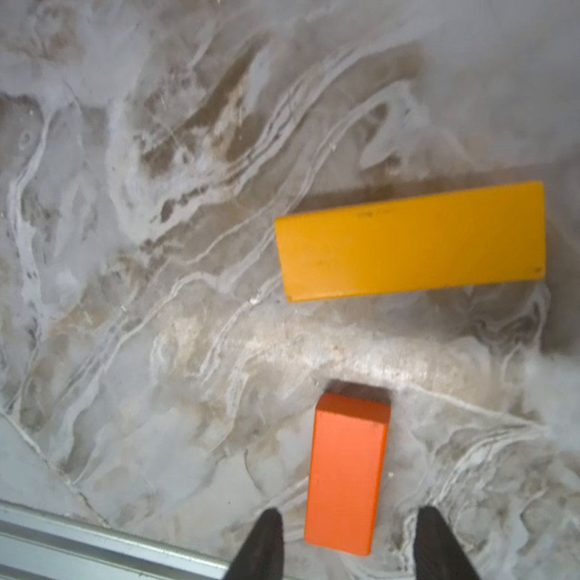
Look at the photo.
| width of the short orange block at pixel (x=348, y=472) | 2.9 cm |
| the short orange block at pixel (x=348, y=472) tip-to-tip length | 6.2 cm |
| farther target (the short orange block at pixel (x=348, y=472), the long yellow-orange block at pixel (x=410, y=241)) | the short orange block |
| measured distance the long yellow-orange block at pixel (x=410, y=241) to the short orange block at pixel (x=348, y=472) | 8.9 cm |
